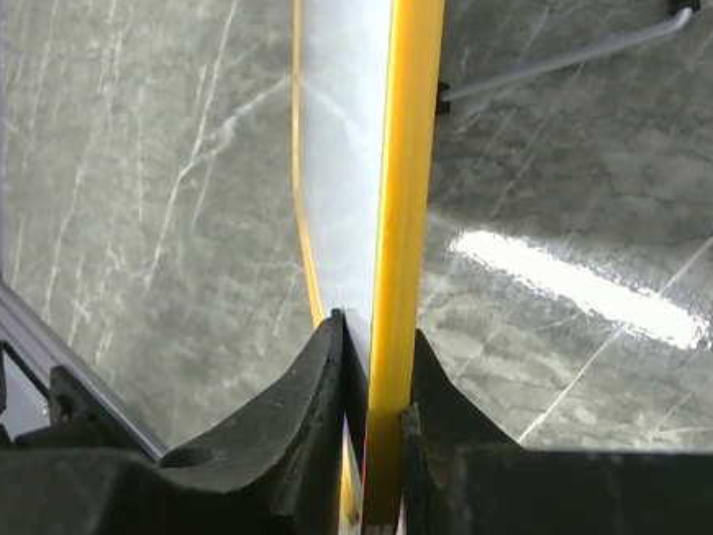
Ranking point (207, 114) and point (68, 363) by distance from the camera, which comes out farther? point (68, 363)
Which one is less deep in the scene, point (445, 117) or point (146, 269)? point (445, 117)
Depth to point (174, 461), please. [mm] 74 mm
